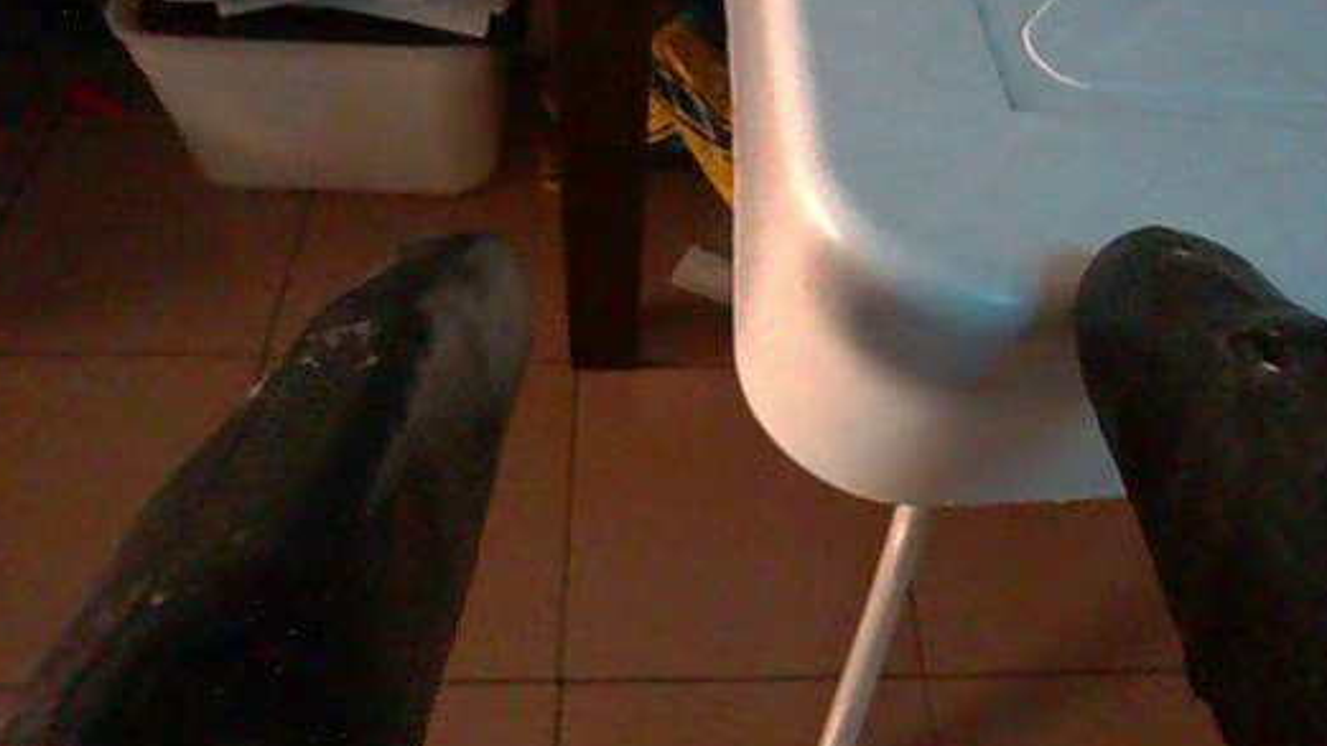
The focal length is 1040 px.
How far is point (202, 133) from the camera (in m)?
0.914
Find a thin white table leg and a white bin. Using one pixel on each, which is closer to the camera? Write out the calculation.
Thin white table leg: at (905, 533), depth: about 66.9 cm
White bin: at (340, 118), depth: about 89.0 cm
Depths: 66.9 < 89.0
Closer to the camera: thin white table leg
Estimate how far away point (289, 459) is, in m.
0.064
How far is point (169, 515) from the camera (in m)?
0.062
